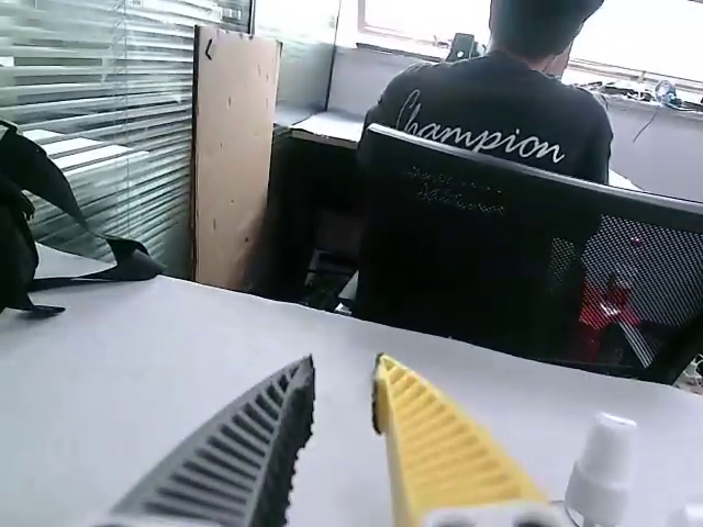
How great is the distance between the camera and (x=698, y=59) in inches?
76.92

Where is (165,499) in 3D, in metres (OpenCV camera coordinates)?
(-0.031, 0.038, 0.081)

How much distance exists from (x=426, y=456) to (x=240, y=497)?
0.035m

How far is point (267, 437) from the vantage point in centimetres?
9.8

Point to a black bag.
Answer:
(22,220)

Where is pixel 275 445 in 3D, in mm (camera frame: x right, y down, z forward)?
(-15, 35, 98)

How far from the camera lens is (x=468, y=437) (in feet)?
0.322

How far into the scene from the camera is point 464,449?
9.5 cm

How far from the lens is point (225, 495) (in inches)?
3.30

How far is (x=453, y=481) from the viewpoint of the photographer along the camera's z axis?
8.8cm

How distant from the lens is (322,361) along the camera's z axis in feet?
1.444

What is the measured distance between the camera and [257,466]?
0.092m
